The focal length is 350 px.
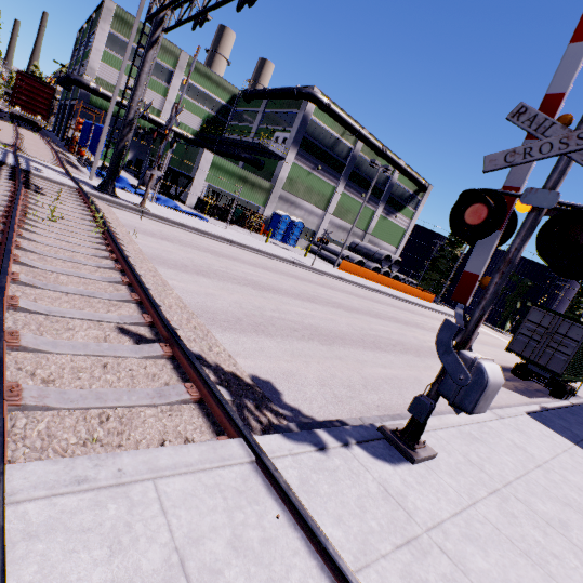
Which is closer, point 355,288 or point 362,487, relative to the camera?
point 362,487

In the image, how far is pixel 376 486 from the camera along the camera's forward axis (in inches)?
156

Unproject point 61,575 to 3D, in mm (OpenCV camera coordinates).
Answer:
(-1323, 1635, 1971)

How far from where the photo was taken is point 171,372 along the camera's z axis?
4.72 metres

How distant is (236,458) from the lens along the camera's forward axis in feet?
11.2

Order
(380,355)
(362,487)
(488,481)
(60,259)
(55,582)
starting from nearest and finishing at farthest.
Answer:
(55,582) → (362,487) → (488,481) → (60,259) → (380,355)

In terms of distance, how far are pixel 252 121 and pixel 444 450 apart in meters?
43.7

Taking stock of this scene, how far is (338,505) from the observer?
3401mm

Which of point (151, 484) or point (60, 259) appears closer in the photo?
point (151, 484)

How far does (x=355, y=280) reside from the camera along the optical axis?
2893cm

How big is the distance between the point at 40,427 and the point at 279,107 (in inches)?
1611

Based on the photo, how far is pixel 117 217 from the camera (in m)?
13.7

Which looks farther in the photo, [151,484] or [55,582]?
[151,484]

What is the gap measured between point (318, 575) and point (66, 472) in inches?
80.8

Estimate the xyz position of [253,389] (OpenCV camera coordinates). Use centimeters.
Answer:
(-59, 153, 536)

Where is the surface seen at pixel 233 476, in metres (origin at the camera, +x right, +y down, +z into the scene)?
(-0.54, 1.73, 3.21)

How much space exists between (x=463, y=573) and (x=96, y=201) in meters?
16.4

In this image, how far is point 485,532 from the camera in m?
3.96

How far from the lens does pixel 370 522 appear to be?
3358 millimetres

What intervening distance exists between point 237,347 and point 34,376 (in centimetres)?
352

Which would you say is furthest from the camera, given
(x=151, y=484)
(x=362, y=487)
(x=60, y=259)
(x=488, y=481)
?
(x=60, y=259)

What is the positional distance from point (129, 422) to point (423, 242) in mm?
74776

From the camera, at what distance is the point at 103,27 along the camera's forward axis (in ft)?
117
